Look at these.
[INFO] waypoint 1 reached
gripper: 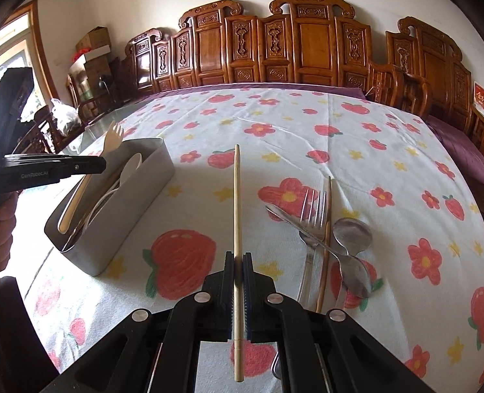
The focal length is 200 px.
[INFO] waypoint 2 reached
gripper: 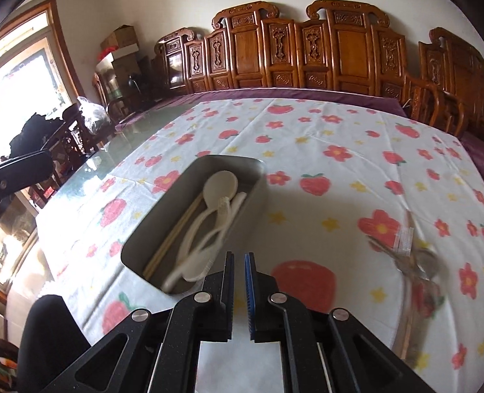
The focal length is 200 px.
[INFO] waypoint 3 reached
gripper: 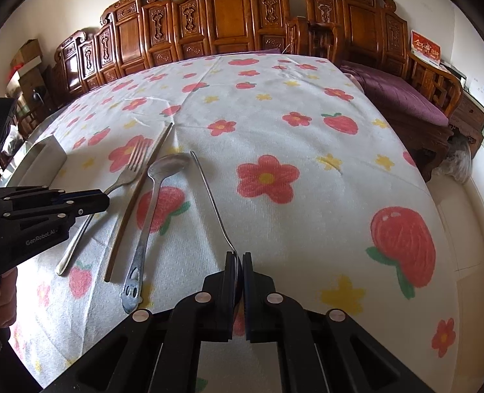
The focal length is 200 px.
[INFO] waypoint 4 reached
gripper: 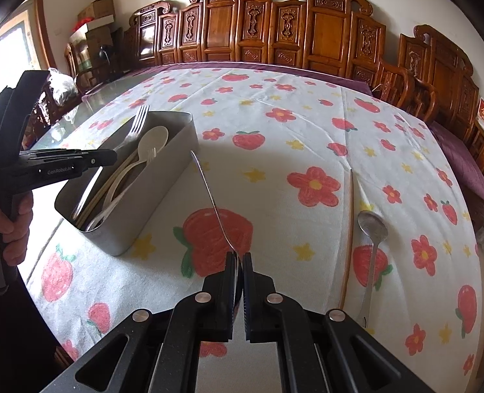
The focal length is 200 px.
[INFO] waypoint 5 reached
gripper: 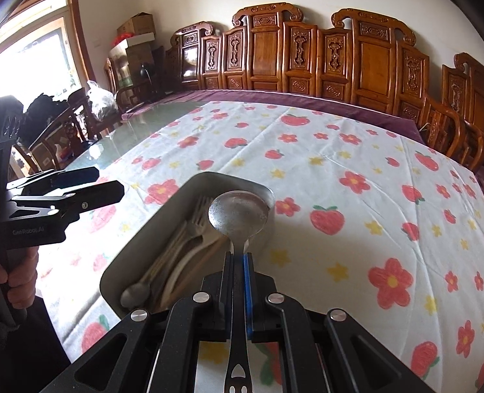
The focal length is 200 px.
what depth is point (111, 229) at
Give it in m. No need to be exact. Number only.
0.29
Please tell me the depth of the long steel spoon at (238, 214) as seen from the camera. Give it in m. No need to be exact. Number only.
0.14
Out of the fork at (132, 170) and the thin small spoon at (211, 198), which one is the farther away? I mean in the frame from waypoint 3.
fork
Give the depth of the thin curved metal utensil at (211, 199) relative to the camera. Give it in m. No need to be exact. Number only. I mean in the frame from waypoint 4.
0.23
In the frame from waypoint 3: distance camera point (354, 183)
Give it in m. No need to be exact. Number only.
0.16
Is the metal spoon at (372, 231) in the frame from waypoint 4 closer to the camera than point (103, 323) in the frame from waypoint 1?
nope
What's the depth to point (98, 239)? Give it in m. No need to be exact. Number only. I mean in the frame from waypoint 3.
0.15
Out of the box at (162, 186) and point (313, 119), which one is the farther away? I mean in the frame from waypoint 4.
point (313, 119)
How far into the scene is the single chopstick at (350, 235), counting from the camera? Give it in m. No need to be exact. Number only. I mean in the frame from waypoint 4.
0.19
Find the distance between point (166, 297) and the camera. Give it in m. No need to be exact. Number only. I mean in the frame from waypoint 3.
0.12
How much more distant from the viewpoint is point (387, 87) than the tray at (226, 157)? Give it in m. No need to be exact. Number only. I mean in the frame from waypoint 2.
0.50
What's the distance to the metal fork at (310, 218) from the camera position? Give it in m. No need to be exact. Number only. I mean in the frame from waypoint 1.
0.20
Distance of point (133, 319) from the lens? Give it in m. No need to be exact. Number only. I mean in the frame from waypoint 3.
0.06
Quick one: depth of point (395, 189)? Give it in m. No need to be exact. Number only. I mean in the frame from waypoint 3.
0.16
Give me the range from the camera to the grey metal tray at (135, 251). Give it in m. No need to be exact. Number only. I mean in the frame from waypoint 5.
0.20
